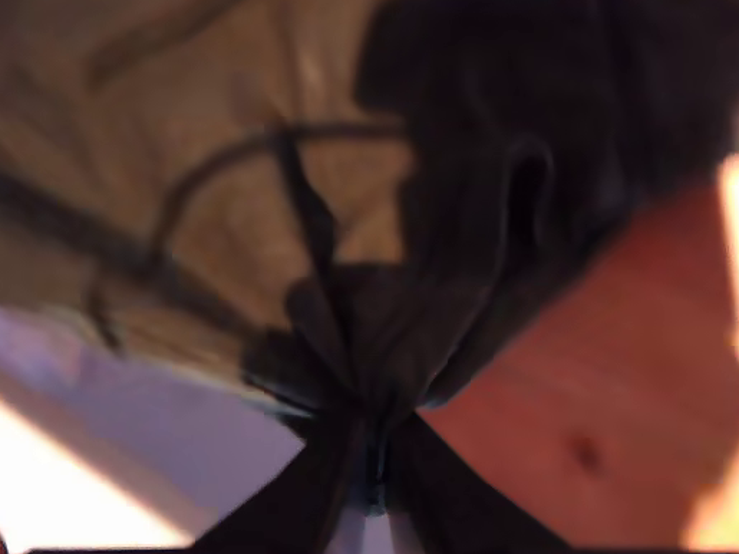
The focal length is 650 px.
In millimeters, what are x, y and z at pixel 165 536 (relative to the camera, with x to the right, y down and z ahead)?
(-79, 101, 254)

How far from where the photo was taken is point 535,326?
0.179 meters

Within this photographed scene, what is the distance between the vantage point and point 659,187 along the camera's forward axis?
15.4 cm

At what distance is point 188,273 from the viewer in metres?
0.205

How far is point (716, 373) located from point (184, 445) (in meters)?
0.188

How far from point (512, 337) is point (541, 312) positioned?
1.1cm

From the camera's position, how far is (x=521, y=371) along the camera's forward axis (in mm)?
184

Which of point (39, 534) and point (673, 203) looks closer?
point (673, 203)

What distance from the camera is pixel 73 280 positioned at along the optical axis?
8.87 inches

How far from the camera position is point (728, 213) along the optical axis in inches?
6.12

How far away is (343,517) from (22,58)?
205 millimetres

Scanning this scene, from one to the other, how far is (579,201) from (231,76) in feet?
0.352

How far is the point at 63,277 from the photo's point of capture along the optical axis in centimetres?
22.7

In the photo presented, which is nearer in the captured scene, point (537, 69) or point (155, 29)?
point (537, 69)

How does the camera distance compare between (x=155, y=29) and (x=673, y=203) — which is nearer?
(x=673, y=203)

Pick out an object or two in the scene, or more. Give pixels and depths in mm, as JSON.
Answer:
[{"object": "underwear", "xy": [184, 104], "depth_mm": 203}]

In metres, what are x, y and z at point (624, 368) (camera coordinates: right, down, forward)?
(0.067, 0.024, 0.172)

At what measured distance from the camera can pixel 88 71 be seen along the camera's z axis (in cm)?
21.5
